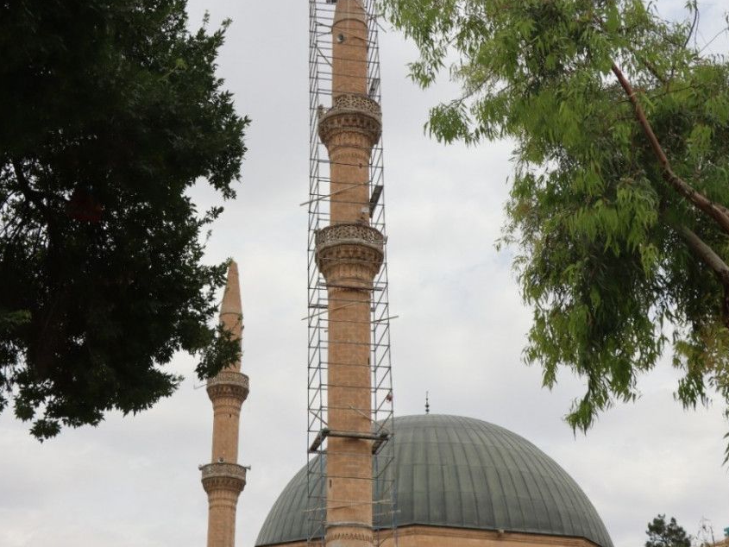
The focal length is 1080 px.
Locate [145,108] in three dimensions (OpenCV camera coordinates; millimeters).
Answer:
(-2180, -1645, 10636)

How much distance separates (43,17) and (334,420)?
18.0 m

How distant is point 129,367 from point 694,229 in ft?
22.2

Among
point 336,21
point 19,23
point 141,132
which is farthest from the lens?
point 336,21

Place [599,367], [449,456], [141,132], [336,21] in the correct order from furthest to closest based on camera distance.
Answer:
1. [449,456]
2. [336,21]
3. [599,367]
4. [141,132]

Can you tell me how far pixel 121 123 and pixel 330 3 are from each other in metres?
22.6

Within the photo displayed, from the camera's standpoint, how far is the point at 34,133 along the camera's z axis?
9489 millimetres

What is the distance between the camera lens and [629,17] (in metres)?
12.7

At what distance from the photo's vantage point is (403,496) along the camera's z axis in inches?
1401

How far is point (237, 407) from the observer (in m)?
36.8

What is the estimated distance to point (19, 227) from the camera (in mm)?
12235

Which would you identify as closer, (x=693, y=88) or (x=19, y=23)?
(x=19, y=23)

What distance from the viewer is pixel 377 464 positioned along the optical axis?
122ft

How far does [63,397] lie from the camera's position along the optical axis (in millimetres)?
12448

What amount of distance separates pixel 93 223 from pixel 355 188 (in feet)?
55.7

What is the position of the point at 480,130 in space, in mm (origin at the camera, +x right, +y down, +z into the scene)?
(1401, -1723, 13127)

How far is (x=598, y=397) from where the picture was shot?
42.0ft

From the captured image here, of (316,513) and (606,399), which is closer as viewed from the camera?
(606,399)

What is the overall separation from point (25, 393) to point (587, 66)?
7.52 metres

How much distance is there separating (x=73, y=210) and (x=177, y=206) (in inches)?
44.2

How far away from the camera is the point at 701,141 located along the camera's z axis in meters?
11.9

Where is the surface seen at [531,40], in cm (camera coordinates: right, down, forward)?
(187, -261, 1219)

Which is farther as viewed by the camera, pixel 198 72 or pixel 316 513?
pixel 316 513
